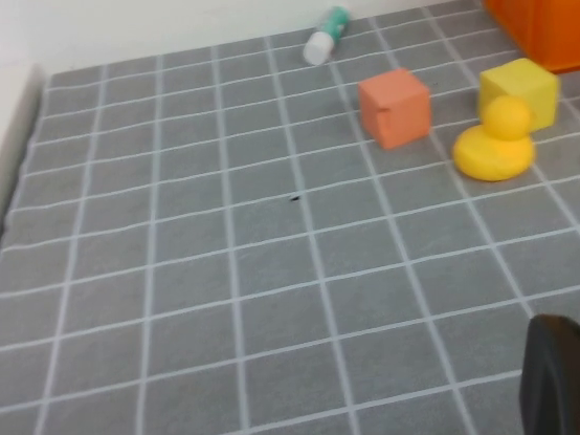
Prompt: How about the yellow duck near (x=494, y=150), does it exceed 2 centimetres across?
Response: Yes.

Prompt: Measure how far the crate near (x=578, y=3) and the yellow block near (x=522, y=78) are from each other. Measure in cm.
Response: Roughly 7.7 centimetres.

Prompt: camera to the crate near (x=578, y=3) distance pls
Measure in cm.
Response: Roughly 43.3 centimetres.

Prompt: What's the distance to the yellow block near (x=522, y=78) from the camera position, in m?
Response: Roughly 0.406 metres.

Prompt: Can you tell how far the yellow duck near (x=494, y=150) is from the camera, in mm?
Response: Roughly 379 millimetres.

